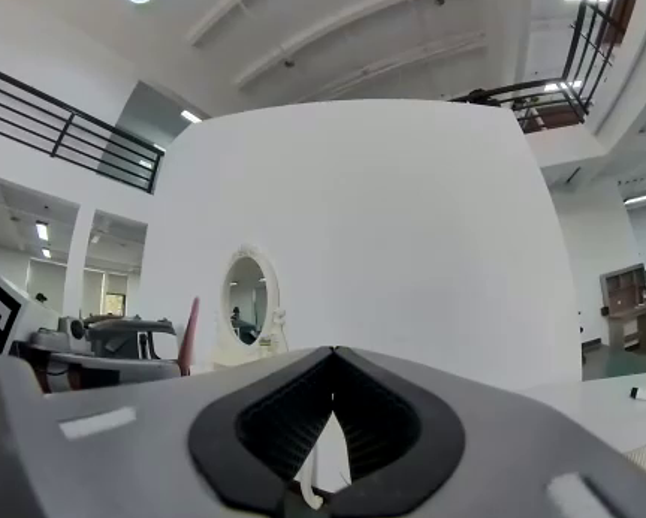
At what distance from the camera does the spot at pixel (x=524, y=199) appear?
About 73.3 centimetres from the camera.
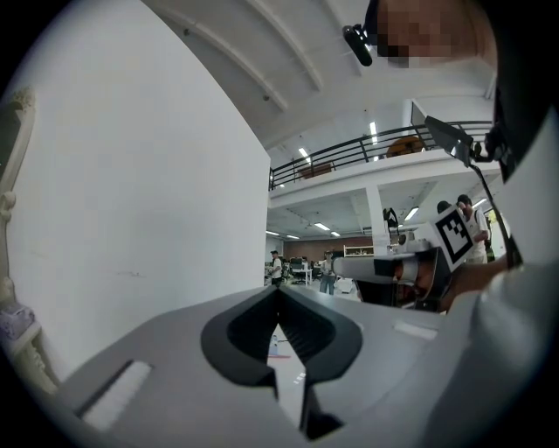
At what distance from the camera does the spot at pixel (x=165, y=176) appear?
About 46.9 centimetres from the camera.
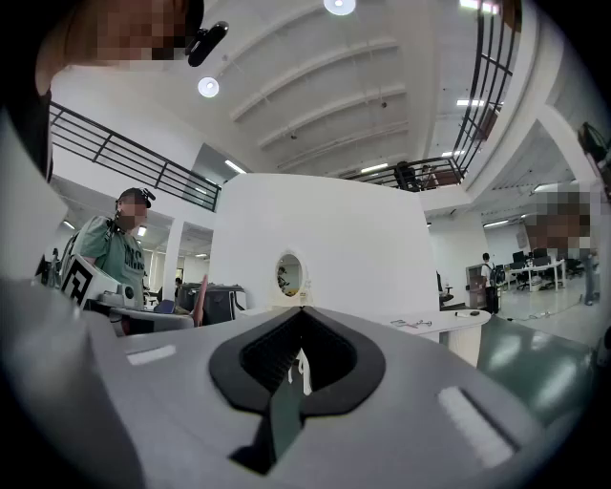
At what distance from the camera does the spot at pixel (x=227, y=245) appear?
About 267.5 centimetres from the camera.
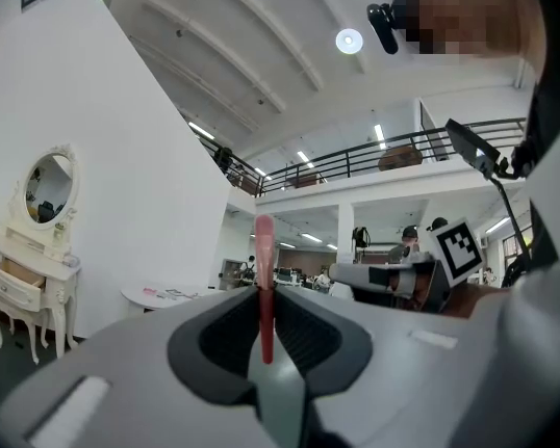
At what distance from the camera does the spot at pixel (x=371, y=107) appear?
About 308.9 centimetres from the camera.
